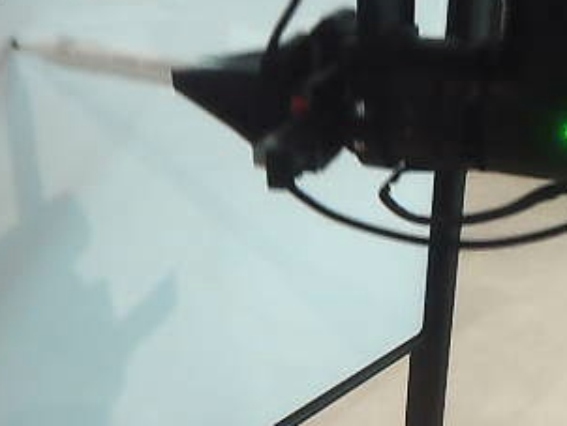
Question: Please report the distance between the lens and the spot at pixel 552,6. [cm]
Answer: 32.0

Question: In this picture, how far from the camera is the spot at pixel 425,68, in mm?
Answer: 357

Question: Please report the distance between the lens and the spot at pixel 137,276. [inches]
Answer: 22.9

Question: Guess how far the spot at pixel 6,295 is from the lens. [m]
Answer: 0.511

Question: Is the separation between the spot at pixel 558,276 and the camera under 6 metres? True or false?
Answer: true

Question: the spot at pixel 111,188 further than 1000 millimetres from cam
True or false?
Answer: false

